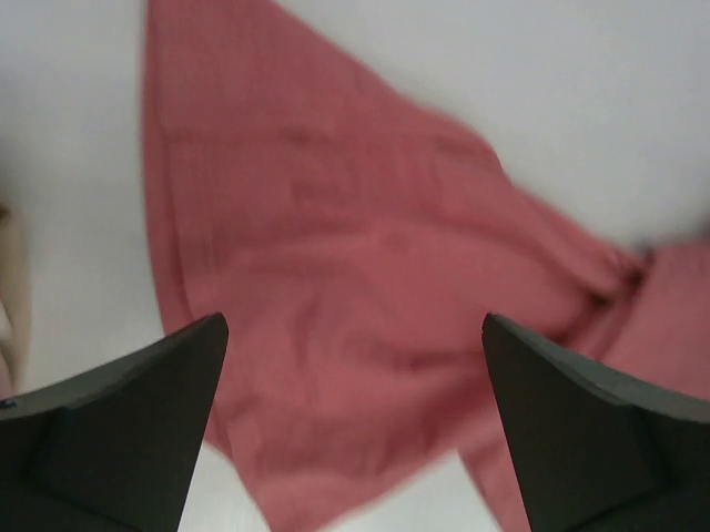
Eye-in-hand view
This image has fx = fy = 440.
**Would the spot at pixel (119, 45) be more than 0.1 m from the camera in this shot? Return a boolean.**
true

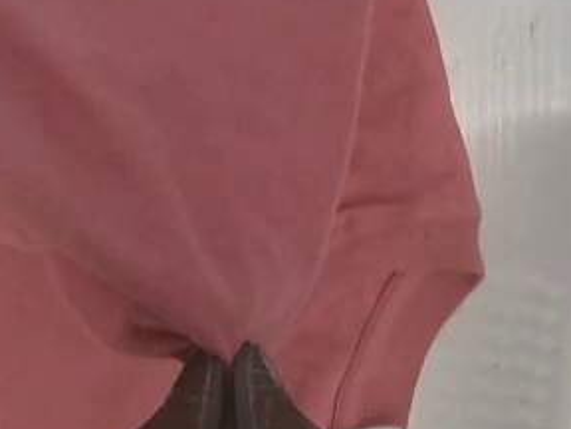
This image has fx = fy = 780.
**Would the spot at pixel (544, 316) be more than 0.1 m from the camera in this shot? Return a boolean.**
true

